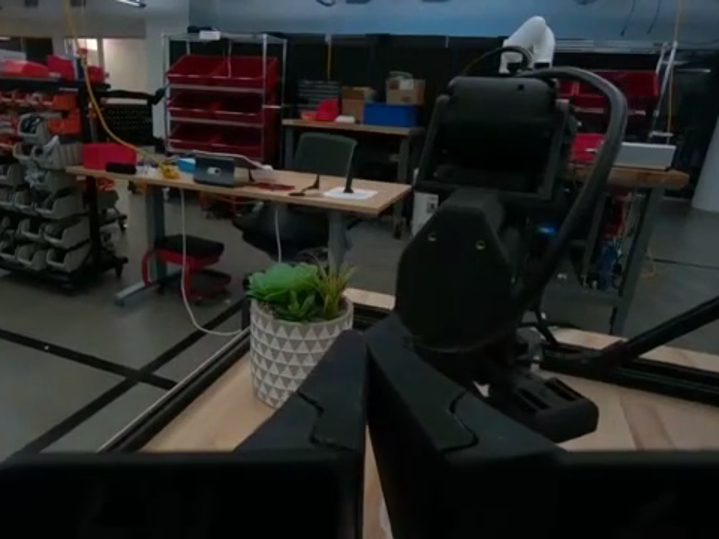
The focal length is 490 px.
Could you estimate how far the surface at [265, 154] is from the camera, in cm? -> 518.8
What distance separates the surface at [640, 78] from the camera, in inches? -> 147.8
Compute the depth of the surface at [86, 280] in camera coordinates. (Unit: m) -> 3.174
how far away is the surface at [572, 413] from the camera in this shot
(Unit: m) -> 0.305
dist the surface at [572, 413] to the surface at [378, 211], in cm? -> 200.7
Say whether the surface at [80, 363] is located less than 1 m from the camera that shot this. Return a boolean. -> false
